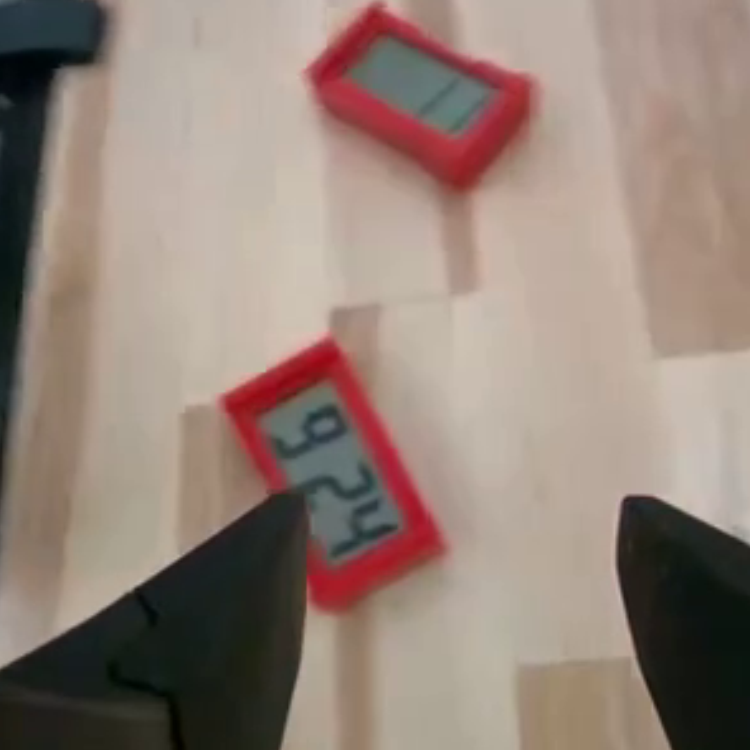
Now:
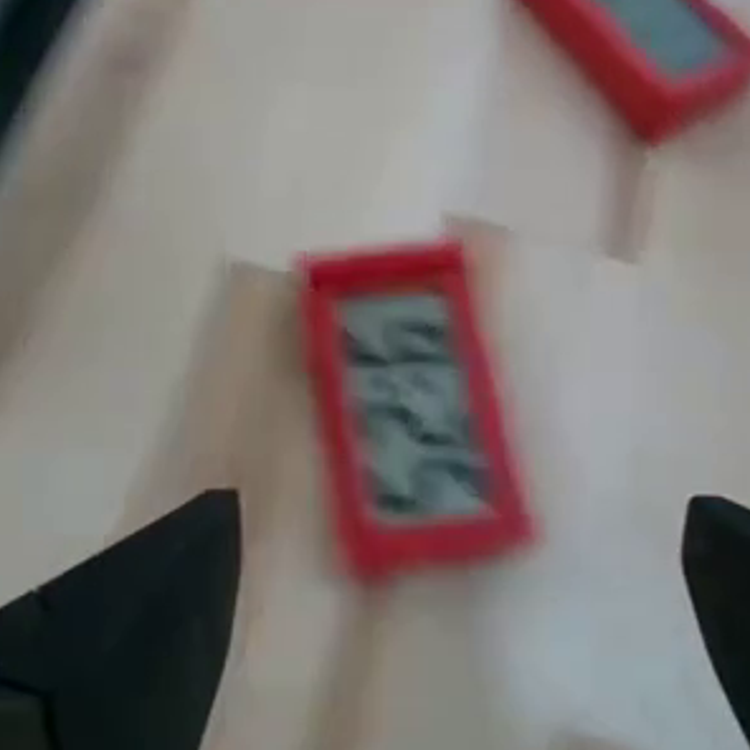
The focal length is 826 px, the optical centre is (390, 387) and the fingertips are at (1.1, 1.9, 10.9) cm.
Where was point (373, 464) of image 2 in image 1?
[319, 526]
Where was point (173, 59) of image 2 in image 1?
[103, 271]
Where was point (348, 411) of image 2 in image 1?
[291, 493]
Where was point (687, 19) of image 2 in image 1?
[457, 79]
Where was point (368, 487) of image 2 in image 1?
[320, 544]
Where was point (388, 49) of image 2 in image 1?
[248, 196]
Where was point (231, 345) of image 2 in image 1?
[205, 471]
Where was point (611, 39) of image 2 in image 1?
[402, 121]
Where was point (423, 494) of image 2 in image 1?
[360, 534]
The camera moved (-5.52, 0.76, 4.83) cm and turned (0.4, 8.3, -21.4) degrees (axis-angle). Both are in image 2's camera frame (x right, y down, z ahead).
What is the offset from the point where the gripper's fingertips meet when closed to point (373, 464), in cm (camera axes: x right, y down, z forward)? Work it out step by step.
Match in image 1: (319, 526)
Lens distortion: small
With the camera's turn undone = (319, 526) rotated by (-0.4, -8.3, 21.4) degrees = (150, 477)
Shift in x = 150 - 373 = -223 px
Pixels from centre = 150 - 390 = -240 px
Depth = (focal length * move right - pixels from centre * move ahead) / shift = (826 * (-5.52) - (-240) * 4.83) / (-223) = (-4559.52 - (-1159.2)) / (-223) = -3400.32 / (-223) = 15.2 cm
Right of the camera = (x - centre x) * depth / focal length = (373 - 390) * 15.2 / 826 = -0.3 cm
Down from the camera = (y - centre y) * depth / focal length = (464 - 387) * 15.2 / 826 = 1.4 cm
Offset = (right, down, depth) - fingertips = (-0.3, 1.4, 15.2) - (1.1, 1.9, 10.9) = (-1.4, -0.5, 4.3) cm
If I closed now, would that point be between the fingertips? no
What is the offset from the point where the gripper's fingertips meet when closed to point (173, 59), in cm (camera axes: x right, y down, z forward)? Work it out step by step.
Match in image 1: (103, 271)
Lens distortion: small
With the camera's turn undone = (103, 271) rotated by (-0.4, -8.3, 21.4) degrees = (31, 145)
Shift in x = 31 - 173 = -142 px
Pixels from centre = 31 - 390 = -359 px
Depth = (focal length * move right - pixels from centre * move ahead) / shift = (826 * (-5.52) - (-359) * 4.83) / (-142) = (-4559.52 - (-1733.97)) / (-142) = -2825.55 / (-142) = 19.9 cm
Right of the camera = (x - centre x) * depth / focal length = (173 - 390) * 19.9 / 826 = -5.2 cm
Down from the camera = (y - centre y) * depth / focal length = (59 - 387) * 19.9 / 826 = -7.9 cm
Offset = (right, down, depth) - fingertips = (-5.2, -7.9, 19.9) - (1.1, 1.9, 10.9) = (-6.3, -9.8, 9.0) cm
If I closed now, would that point be between the fingertips? no
